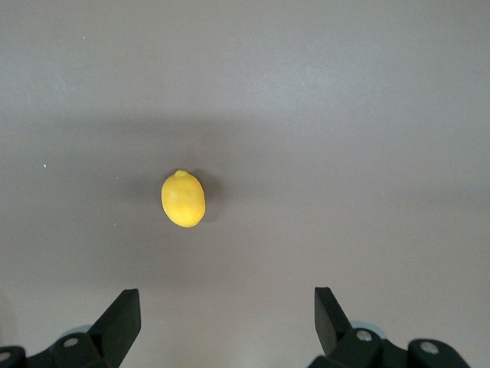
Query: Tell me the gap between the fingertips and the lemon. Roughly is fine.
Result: Around 12 inches
